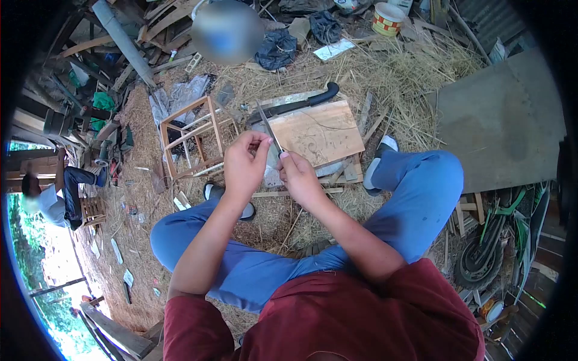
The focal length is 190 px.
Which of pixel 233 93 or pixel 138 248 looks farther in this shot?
pixel 138 248

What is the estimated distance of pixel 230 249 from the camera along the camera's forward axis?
0.420 meters

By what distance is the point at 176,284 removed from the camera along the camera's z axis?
274 mm

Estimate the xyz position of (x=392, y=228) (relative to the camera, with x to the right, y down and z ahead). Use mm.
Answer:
(227, 100, 355)

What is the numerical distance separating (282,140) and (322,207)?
1.037 ft

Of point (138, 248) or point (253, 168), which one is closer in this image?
point (253, 168)

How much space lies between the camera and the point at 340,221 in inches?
13.15

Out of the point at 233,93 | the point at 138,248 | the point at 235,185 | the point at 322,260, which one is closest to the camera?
the point at 235,185

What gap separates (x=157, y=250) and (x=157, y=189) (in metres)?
0.728

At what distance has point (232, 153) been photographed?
1.013 feet

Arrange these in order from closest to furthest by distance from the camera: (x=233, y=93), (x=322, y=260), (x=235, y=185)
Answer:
(x=235, y=185)
(x=322, y=260)
(x=233, y=93)

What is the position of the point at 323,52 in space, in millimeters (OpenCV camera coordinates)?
(170, -669, 767)

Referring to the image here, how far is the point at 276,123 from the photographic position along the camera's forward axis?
575 mm

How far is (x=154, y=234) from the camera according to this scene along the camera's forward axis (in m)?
0.336

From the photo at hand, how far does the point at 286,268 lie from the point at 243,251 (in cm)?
12.2

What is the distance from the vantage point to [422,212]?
1.003 feet

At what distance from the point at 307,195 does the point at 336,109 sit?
394 millimetres

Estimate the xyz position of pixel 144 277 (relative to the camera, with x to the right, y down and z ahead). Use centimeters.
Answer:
(-108.6, 70.7, 92.6)

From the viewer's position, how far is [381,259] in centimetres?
31.4

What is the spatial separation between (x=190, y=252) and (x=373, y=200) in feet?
2.472

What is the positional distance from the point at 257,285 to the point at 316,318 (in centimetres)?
23.0

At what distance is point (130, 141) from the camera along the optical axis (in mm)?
842
